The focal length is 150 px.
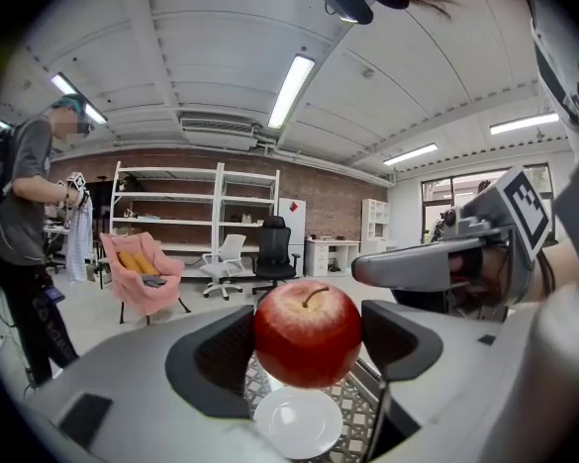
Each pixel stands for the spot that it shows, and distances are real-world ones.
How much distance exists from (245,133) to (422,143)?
2.902 meters

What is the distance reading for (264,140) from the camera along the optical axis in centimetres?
223.2

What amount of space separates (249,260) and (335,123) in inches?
98.03

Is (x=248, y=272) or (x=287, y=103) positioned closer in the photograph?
(x=287, y=103)

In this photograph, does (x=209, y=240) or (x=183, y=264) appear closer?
(x=183, y=264)

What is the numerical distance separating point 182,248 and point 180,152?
1627mm

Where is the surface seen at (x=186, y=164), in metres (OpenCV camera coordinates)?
(-1.727, -1.111, 2.140)

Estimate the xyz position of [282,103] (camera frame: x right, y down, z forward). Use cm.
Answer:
(-9.3, -135.2, 130.2)

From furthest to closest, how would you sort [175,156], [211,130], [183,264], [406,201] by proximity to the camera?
[406,201] → [175,156] → [211,130] → [183,264]

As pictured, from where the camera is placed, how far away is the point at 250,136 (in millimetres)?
1996

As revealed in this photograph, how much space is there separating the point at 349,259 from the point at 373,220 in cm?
117.6

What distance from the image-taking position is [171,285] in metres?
0.997

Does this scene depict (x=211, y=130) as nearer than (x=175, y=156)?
Yes

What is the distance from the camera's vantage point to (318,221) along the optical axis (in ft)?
9.486

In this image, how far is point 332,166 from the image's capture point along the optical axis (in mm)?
2710

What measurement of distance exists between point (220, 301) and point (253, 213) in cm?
148.2

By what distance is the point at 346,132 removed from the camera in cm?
202.0

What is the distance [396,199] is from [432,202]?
0.893 metres

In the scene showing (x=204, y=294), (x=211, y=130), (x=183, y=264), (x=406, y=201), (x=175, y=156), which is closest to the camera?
(x=183, y=264)

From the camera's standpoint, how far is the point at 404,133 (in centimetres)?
166.0

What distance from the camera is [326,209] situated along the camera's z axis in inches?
115.95

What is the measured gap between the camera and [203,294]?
1.544 metres

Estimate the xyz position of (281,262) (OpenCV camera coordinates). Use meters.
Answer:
(-0.103, 0.401, 1.897)
